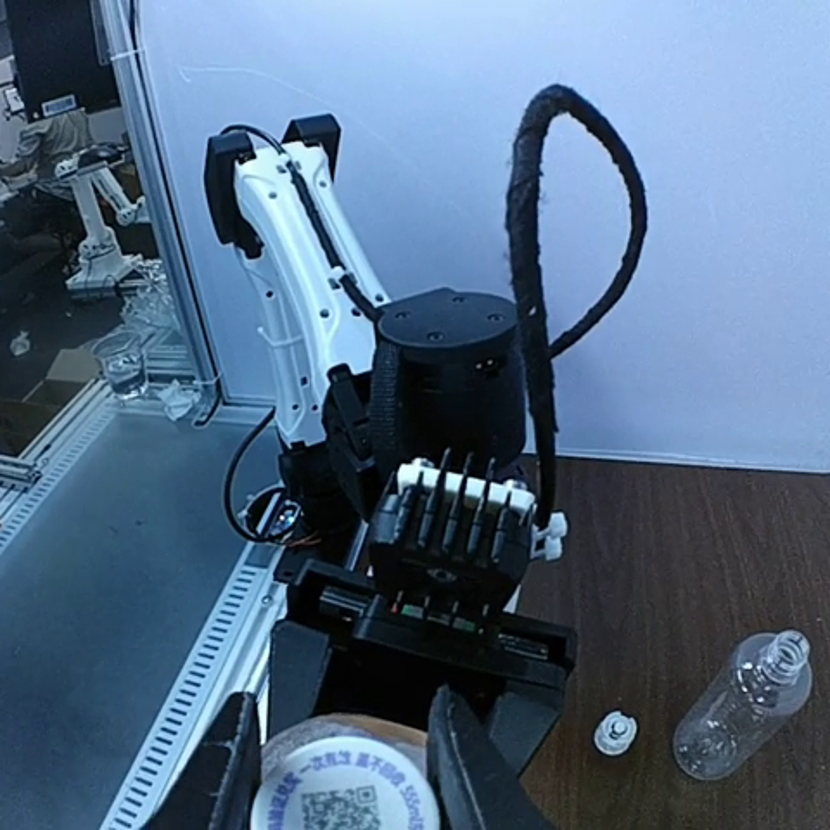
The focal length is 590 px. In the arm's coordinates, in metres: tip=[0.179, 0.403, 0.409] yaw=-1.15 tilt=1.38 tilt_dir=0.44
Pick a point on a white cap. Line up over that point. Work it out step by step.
White cap: pixel (338, 782)
Where the gripper would land: (343, 725)
Gap right in the picture ≈ 0.000 m
Gap up in the picture ≈ -0.013 m
Picture right, in the arm's axes = (cos(yaw), sin(yaw)) = (cos(-1.15), sin(-1.15)) = (0.408, -0.913)
Picture up, in the arm's axes = (-sin(yaw), cos(yaw)) = (0.913, 0.408)
Move = gap right · picture right + gap up · picture up = 0.000 · (0.408, -0.913) + (-0.013) · (0.913, 0.408) = (-0.012, -0.005) m
Goal = tip + move = (0.179, 0.403) + (-0.012, -0.005) = (0.167, 0.398) m
Length of the move = √((-0.012)² + (-0.005)²) = 0.013 m
Lined up already (within 0.02 m)? 0.013 < 0.02, so yes
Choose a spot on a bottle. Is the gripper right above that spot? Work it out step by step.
Bottle: pixel (765, 682)
Where the gripper would land: (343, 725)
Gap right in the picture ≈ 0.255 m
Gap up in the picture ≈ 0.087 m
Picture right, in the arm's axes = (cos(yaw), sin(yaw)) = (cos(-1.15), sin(-1.15)) = (0.408, -0.913)
Picture up, in the arm's axes = (-sin(yaw), cos(yaw)) = (0.913, 0.408)
Move = gap right · picture right + gap up · picture up = 0.255 · (0.408, -0.913) + 0.087 · (0.913, 0.408) = (0.183, -0.197) m
Goal = tip + move = (0.179, 0.403) + (0.183, -0.197) = (0.362, 0.206) m
Length of the move = √(0.183² + (-0.197)²) = 0.269 m
Lined up (within 0.02 m)? 0.269 ≥ 0.02, so no
